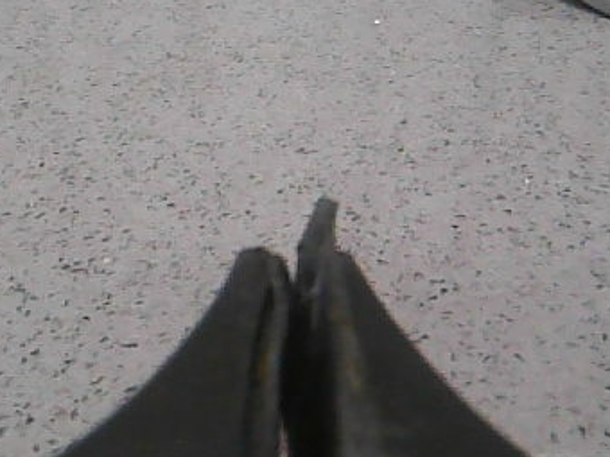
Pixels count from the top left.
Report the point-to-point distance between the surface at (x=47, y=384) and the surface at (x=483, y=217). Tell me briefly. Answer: Around 0.129 m, point to point.
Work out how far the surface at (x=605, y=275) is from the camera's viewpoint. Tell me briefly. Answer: About 0.238 m.
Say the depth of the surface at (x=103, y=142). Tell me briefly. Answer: About 0.303 m from the camera.
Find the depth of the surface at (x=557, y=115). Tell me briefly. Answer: About 0.312 m from the camera.
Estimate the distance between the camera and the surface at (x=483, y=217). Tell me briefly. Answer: Around 0.261 m.
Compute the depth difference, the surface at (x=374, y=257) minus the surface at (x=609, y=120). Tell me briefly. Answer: Roughly -0.061 m.
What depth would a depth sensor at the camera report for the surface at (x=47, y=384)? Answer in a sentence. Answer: Its depth is about 0.210 m.
